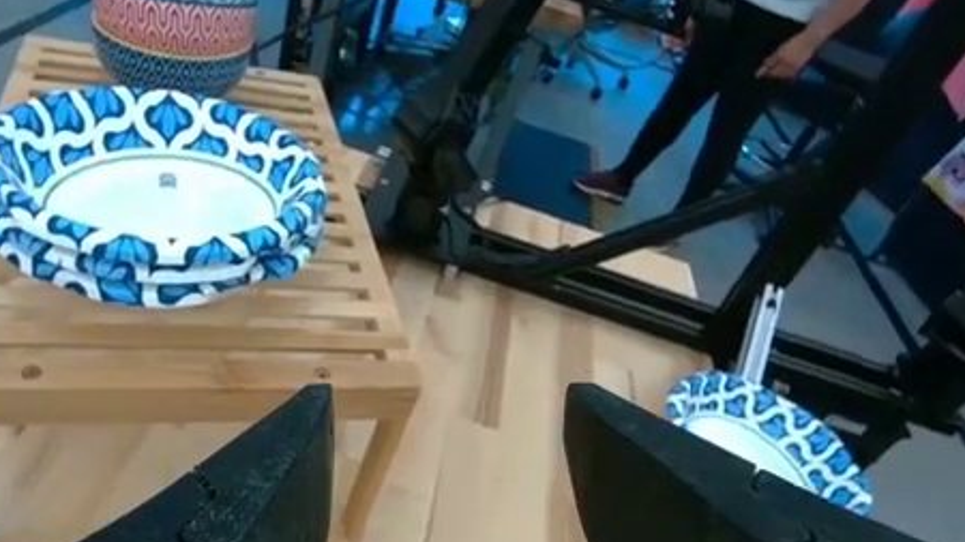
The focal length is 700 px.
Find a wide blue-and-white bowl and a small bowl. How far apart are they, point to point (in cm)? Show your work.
Wide blue-and-white bowl: pixel (747, 418), depth: about 67.5 cm
Small bowl: pixel (140, 67), depth: about 49.6 cm
Gap in the image plane: about 60.1 cm
Depth gap = 67.5 - 49.6 = 17.9 cm
Straight-line distance = sqrt(gap in the image plane^2 + depth gap^2) = sqrt(60.1^2 + 17.9^2) = 62.7 cm
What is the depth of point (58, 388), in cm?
32.9
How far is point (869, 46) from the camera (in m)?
3.28
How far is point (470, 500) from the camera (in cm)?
55.3
